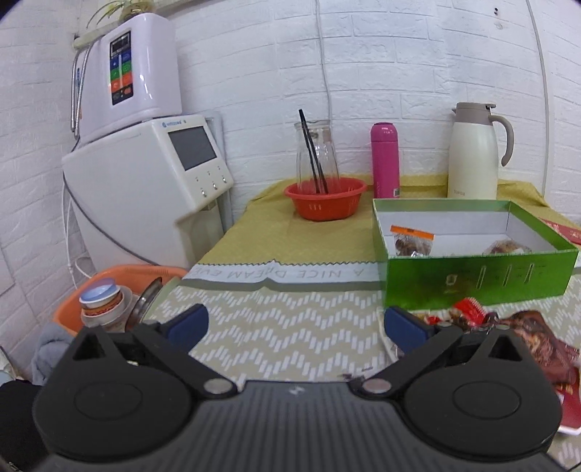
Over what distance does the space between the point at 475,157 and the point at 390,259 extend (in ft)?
1.424

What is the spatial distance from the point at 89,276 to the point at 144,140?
1.486 feet

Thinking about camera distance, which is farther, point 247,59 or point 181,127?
point 247,59

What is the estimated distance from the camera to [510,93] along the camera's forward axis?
1.596 feet

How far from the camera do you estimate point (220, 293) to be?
0.357 metres

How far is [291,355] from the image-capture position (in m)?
0.245

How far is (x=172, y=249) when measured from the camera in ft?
1.888

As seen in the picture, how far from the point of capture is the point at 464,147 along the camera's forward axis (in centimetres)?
50.2

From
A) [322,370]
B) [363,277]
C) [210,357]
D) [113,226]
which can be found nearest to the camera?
[322,370]

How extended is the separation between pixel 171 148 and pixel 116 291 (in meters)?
0.335

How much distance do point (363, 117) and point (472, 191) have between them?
31.9cm

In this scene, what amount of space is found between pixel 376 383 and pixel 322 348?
0.665 feet

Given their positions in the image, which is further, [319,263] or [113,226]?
[113,226]

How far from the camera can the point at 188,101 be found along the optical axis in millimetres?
650

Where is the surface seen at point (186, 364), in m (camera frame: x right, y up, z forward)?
(-0.032, -0.035, 0.066)

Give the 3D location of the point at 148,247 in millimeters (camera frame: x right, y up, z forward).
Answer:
(-366, -14, 583)

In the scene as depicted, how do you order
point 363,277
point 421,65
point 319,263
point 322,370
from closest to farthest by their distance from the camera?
point 322,370 → point 363,277 → point 319,263 → point 421,65

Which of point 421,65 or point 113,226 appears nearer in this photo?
point 421,65

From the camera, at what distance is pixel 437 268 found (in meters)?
0.250

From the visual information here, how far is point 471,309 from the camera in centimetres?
24.0

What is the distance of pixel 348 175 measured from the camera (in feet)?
2.207

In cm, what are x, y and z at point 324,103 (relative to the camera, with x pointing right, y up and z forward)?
(6.1, 34.2, 61.0)

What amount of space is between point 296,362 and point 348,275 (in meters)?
0.159
